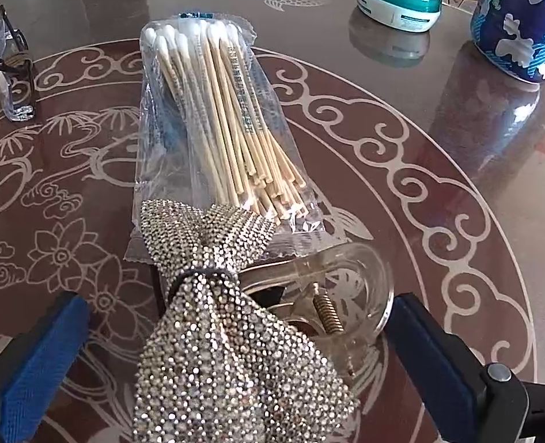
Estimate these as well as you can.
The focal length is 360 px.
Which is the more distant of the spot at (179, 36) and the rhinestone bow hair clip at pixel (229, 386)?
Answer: the spot at (179, 36)
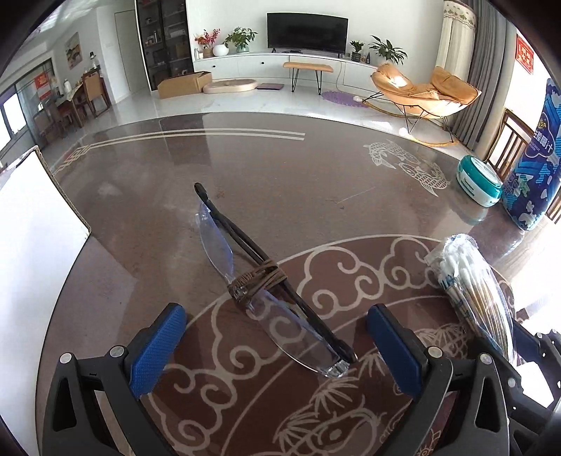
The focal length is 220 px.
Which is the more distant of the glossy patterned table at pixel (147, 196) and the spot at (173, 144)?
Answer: the spot at (173, 144)
